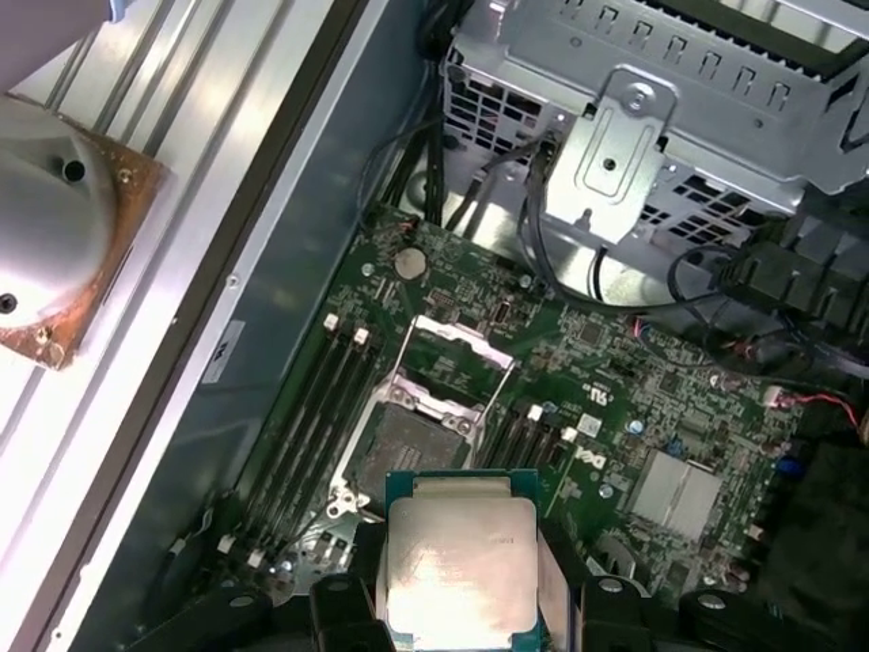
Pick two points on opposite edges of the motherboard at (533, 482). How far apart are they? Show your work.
True size ≈ 30.9 cm
Edge pixels: (289, 372), (747, 579)
Size in pixels = √((747 − 289)² + (579 − 372)²) = 503 px
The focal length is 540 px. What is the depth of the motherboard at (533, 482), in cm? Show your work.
Distance = focal length × true size ÷ size in pixels = 540 × 30.9 ÷ 503 = 33.2 cm
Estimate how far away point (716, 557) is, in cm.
33.0
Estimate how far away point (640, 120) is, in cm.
26.8
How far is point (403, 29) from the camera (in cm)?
26.4
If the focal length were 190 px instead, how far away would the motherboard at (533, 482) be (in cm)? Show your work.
Distance = focal length × true size ÷ size in pixels = 190 × 30.9 ÷ 503 = 11.7 cm
